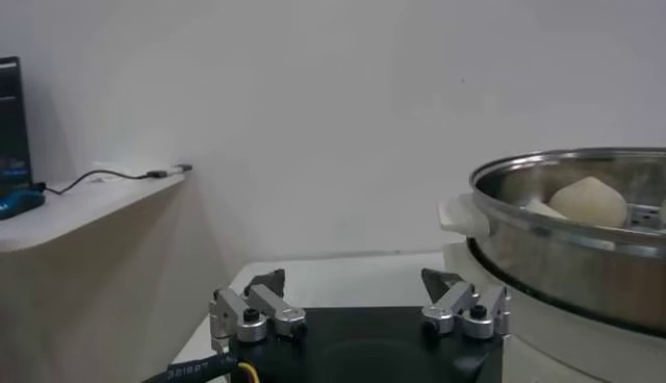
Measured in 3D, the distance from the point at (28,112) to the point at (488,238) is 91.0cm.
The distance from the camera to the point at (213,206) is 71.9cm.
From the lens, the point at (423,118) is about 61.7cm away.
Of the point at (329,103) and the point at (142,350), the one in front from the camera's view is the point at (329,103).
